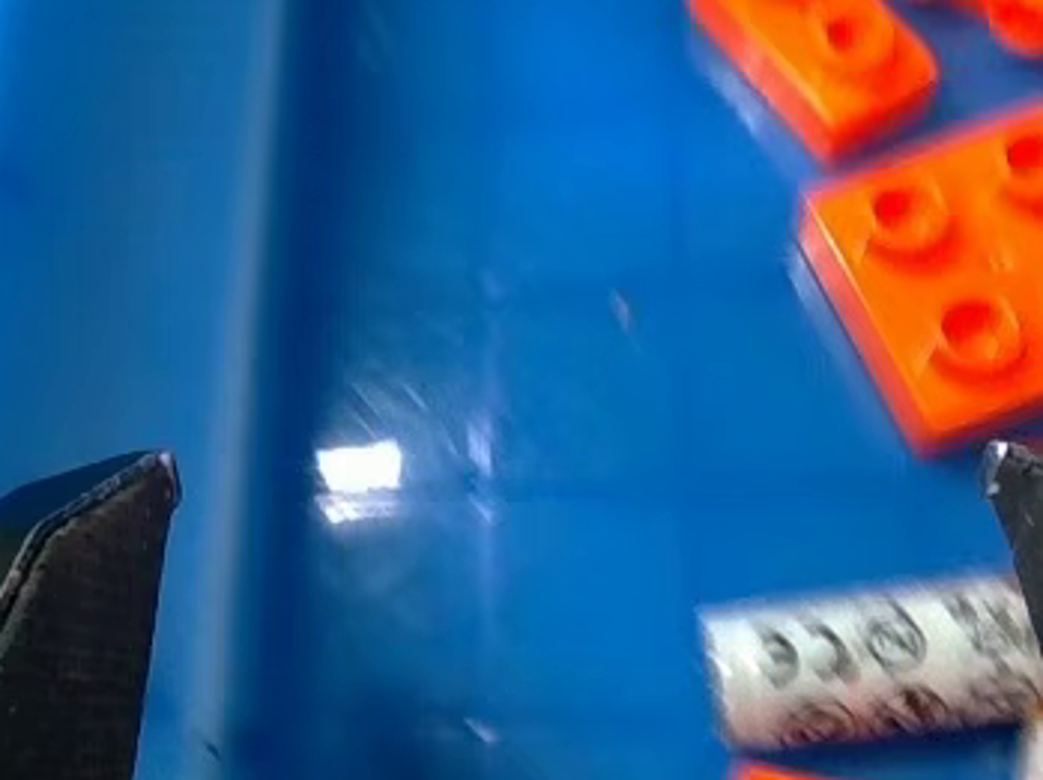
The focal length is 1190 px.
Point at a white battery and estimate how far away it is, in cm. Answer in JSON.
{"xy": [915, 658], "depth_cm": 11.2}
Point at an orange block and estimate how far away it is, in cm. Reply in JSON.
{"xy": [984, 264], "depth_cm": 12.7}
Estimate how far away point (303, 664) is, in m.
0.131
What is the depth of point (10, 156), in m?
0.107
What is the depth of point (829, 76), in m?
0.139
